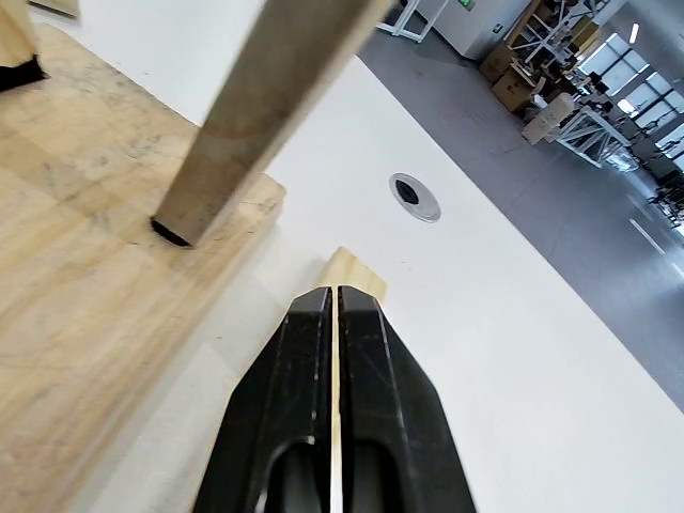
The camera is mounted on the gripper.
The real-world distance between pixel 35,161 and pixel 189,174 is approximately 6.6 cm.
The distance between the lens and pixel 27,250 is 10.6 cm.
Pixel 123,440 appears at a camera distance of 11.3 cm.
Of pixel 20,40 and pixel 472,230, the more remote from the camera is pixel 472,230.
The camera depth at pixel 87,251 is 11.4 cm.
